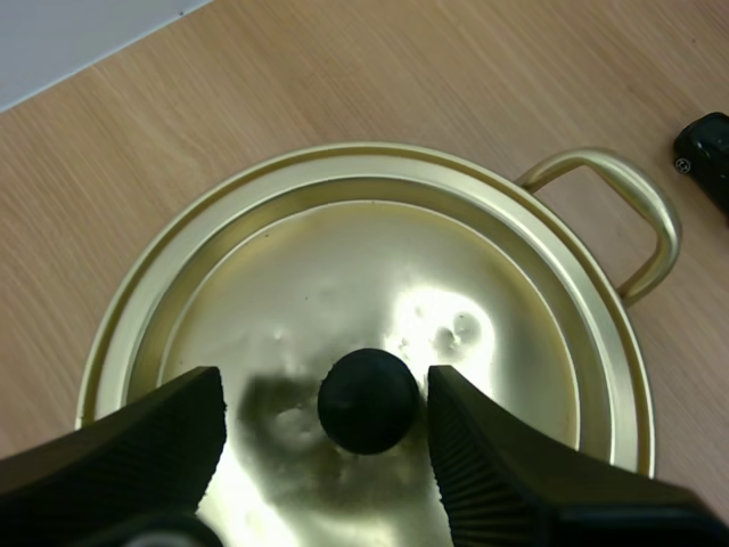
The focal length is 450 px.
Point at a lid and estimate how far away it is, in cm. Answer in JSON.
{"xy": [330, 251], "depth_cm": 15.1}
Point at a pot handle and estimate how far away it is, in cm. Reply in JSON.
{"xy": [629, 181], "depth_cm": 13.2}
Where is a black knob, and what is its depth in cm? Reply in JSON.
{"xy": [368, 392], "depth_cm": 11.2}
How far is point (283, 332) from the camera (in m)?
0.14
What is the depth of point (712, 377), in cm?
20.9
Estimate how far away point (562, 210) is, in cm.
22.8
